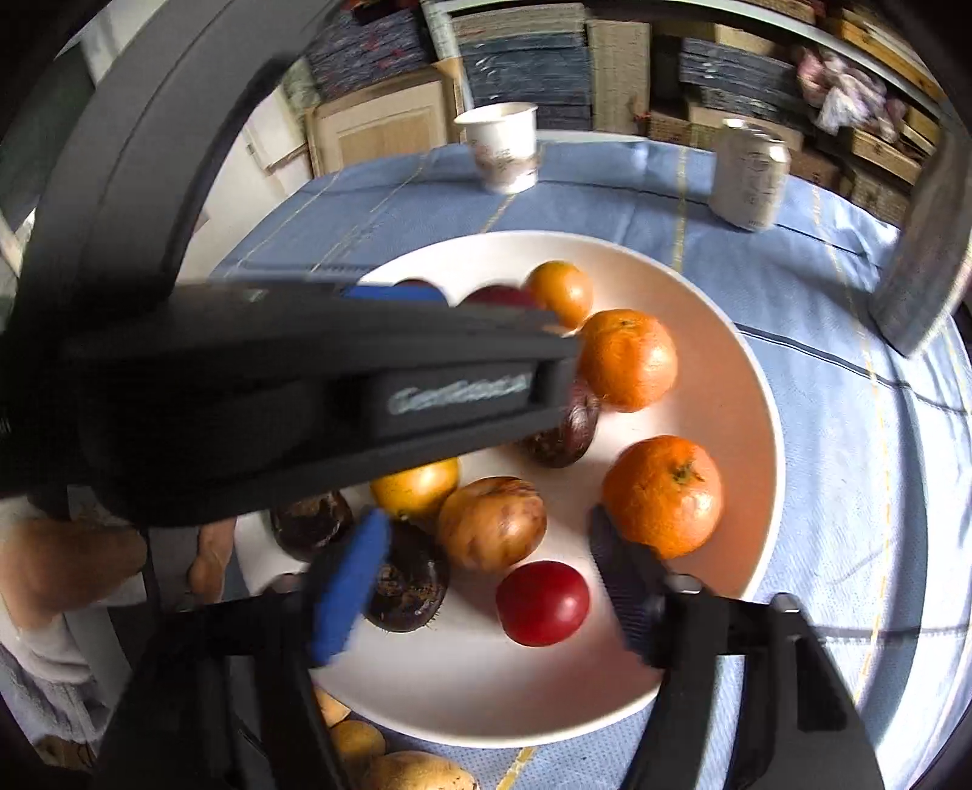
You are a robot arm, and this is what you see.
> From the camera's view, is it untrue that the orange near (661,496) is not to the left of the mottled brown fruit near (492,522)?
no
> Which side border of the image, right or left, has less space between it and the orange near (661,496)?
right
